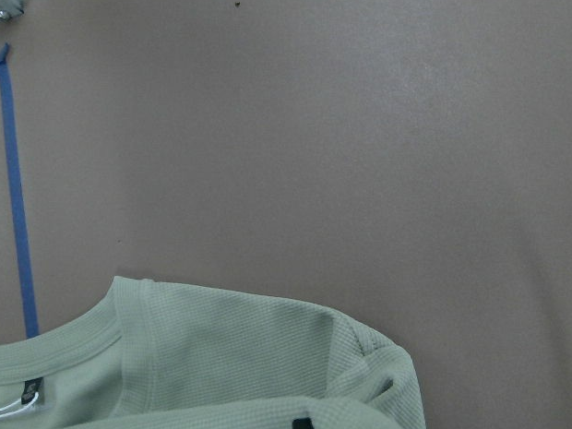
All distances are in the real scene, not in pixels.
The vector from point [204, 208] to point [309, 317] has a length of 9.5 centimetres.
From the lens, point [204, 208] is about 27.3 centimetres away.
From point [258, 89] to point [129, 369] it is 19.5 centimetres.
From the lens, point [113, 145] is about 29.2 centimetres away.
